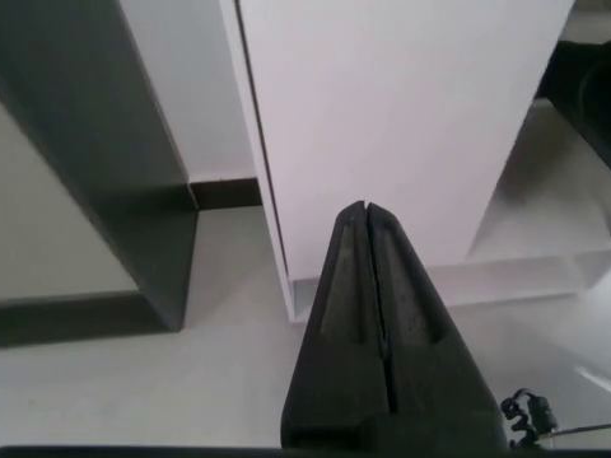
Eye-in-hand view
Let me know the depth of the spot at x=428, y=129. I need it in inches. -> 12.7
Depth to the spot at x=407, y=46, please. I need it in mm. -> 268
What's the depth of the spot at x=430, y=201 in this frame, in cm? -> 38.9
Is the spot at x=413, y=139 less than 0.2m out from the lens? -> no
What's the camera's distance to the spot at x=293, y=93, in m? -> 0.288
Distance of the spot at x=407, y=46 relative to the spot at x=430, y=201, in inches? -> 6.4
